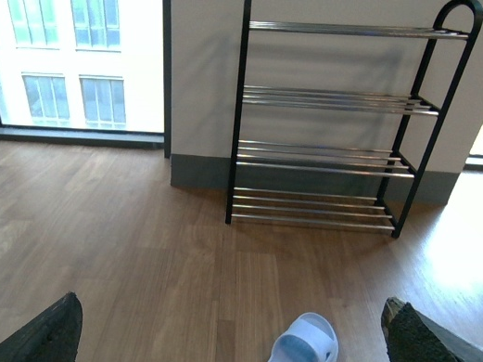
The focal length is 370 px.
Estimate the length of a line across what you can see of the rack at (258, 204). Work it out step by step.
Actual span ~ 48.7 cm
Edge pixels: (236, 102), (444, 119)
Apparent span = sqrt((444 - 236)**2 + (119 - 102)**2) = 209 px
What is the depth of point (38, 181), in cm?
132.9
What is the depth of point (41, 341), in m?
0.08
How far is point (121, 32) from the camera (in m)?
1.52
